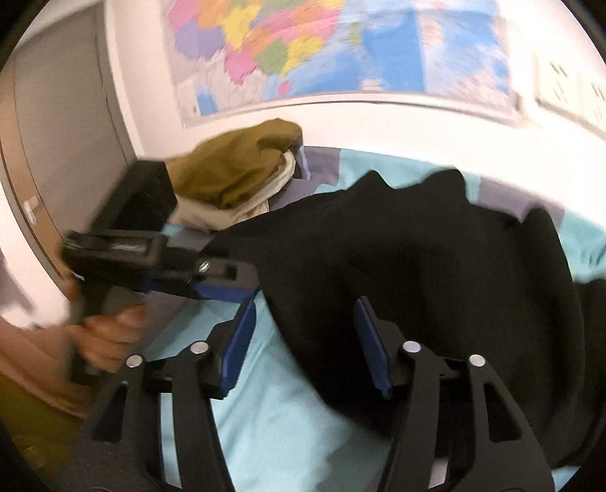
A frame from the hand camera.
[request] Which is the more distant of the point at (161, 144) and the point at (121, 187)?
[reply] point at (161, 144)
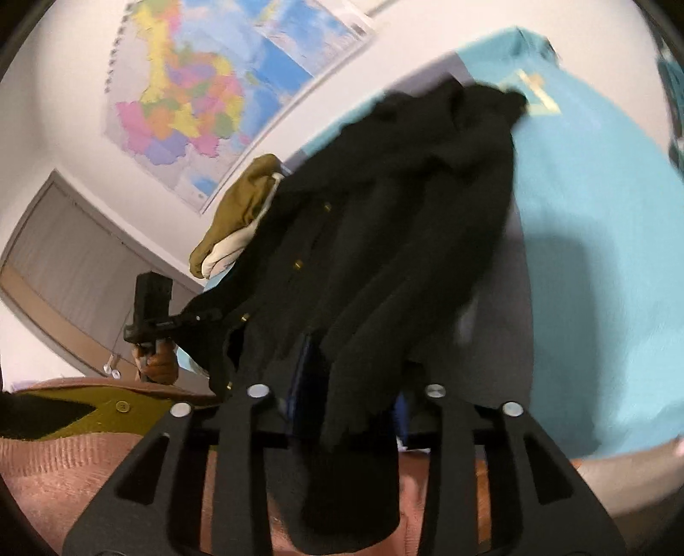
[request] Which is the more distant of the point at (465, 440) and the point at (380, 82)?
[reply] point at (380, 82)
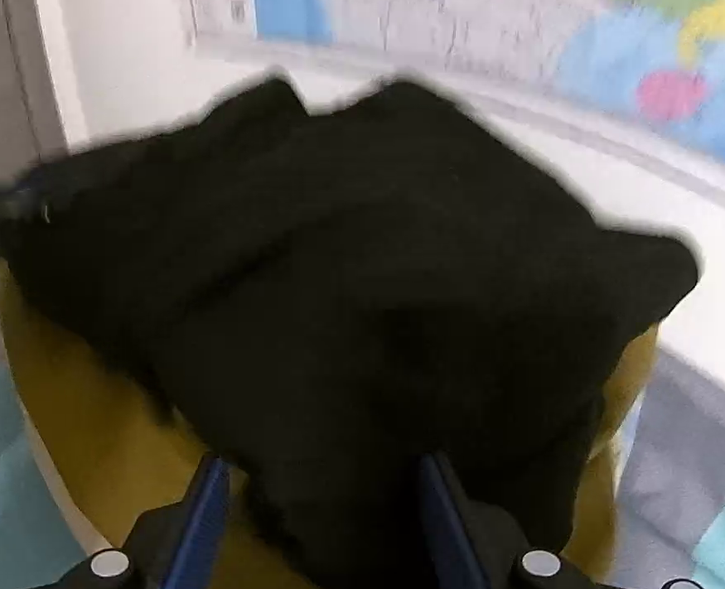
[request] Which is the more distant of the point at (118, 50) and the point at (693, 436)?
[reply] point at (118, 50)
